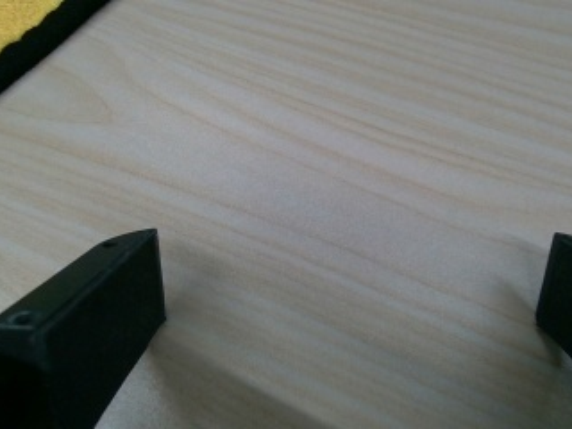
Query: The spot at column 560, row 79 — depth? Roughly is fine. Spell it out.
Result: Thirteen centimetres.
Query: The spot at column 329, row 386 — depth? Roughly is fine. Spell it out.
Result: Nine centimetres.
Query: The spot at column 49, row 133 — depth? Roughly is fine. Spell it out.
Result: Thirteen centimetres.
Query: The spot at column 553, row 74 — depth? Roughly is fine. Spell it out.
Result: Thirteen centimetres.
